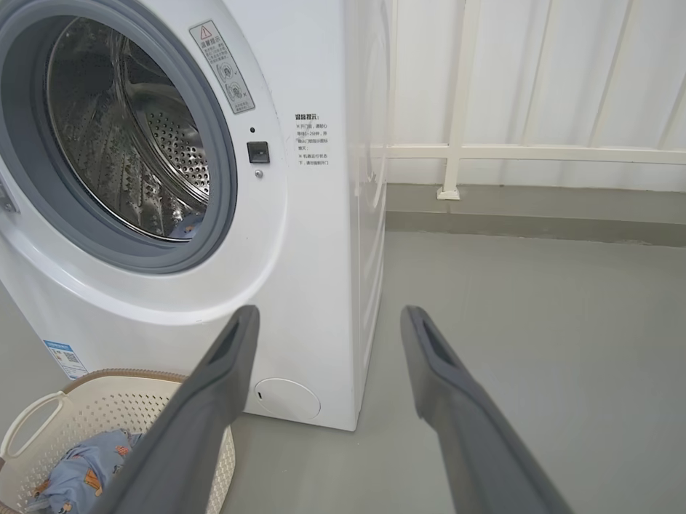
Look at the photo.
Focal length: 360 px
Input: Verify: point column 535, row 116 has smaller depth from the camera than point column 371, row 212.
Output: no
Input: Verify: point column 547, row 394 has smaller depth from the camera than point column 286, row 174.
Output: no
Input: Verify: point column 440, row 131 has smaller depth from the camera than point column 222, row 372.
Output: no
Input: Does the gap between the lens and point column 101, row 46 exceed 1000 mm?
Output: no
